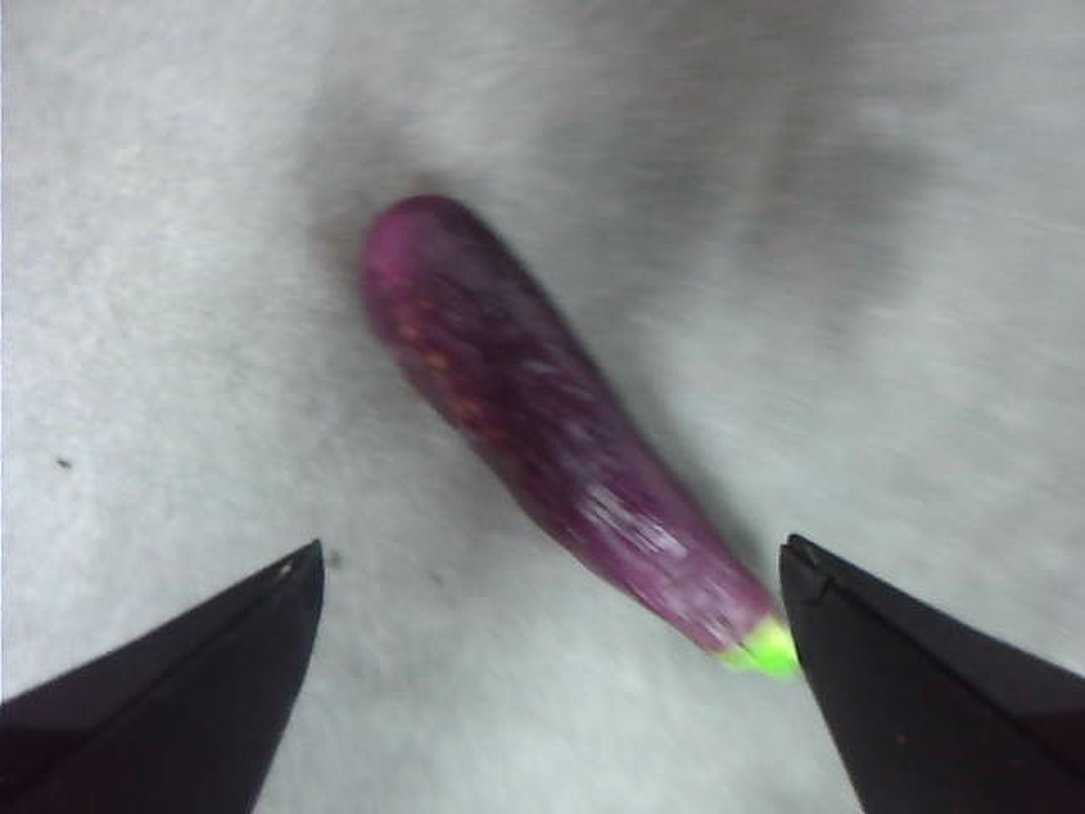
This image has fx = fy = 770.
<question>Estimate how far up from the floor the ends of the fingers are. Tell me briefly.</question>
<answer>The drop is 93 mm.</answer>
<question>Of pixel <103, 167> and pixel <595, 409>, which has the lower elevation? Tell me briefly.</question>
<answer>Pixel <103, 167> is lower.</answer>
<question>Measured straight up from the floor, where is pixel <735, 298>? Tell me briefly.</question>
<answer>It's 0 mm up.</answer>
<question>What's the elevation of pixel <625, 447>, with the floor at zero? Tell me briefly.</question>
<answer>It's 30 mm up.</answer>
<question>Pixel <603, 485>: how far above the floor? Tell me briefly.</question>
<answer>It's 31 mm up.</answer>
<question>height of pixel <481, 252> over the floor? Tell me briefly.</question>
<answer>Its height is 31 mm.</answer>
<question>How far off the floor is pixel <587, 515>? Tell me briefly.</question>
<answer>Its height is 27 mm.</answer>
